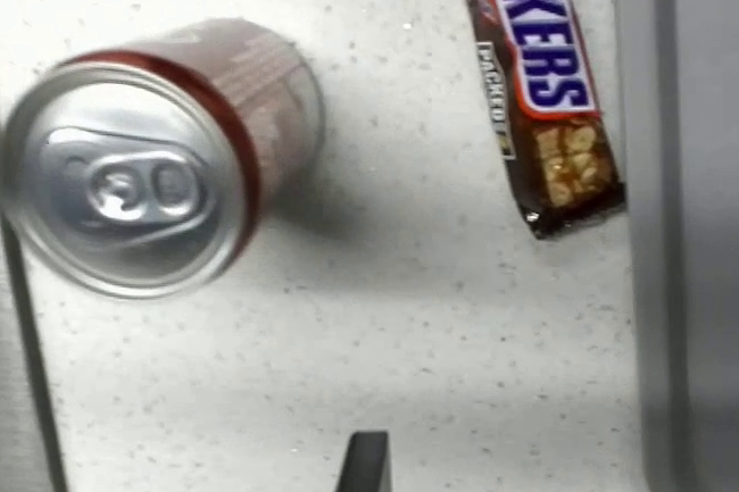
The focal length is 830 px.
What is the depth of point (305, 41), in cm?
26.6
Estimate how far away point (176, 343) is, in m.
0.32
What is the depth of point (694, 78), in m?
0.27
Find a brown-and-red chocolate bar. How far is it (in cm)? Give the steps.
Position in the image: (528, 36)
Edges: (490, 106), (591, 78)
Span in pixels = √((591 - 490)² + (106 - 78)²) = 105 px
Actual span ≈ 3.2 cm
Depth = focal length × actual span / span in pixels = 830 × 3.2 / 105 = 25.3 cm
